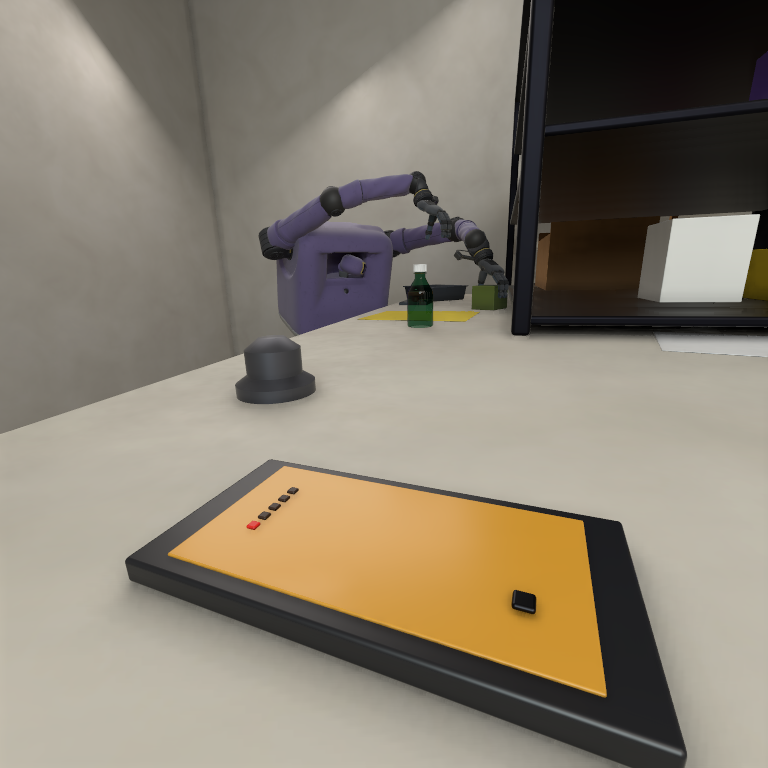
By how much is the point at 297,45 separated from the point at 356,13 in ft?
1.434

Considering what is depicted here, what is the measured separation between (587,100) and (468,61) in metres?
1.495

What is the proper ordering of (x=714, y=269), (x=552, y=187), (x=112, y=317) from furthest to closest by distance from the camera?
(x=112, y=317)
(x=552, y=187)
(x=714, y=269)

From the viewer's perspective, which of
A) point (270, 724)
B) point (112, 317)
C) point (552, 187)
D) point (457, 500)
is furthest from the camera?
point (112, 317)

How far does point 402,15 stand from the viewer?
7.985 feet

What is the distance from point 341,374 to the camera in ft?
1.675

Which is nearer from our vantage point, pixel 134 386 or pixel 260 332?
pixel 134 386

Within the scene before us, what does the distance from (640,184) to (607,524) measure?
1.260 meters

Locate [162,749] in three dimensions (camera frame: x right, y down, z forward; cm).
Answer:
(-6.2, 10.2, 11.0)

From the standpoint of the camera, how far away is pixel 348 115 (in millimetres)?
2672

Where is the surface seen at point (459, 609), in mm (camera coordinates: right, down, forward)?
(26, 78, 137)

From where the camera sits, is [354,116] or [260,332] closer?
[354,116]

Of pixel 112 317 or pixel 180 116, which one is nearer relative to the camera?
pixel 112 317

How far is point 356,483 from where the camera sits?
0.220 meters

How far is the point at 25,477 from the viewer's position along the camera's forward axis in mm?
265

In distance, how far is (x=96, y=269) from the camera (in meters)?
2.227

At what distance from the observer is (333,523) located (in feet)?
0.608

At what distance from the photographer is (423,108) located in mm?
2539

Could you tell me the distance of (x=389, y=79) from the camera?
100.28 inches

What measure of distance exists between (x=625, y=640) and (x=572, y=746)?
0.035 m

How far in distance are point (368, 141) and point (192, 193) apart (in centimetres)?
133.6

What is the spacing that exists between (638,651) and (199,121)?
373.9cm

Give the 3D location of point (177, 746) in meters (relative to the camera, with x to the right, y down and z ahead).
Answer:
(-0.058, 0.102, 0.111)
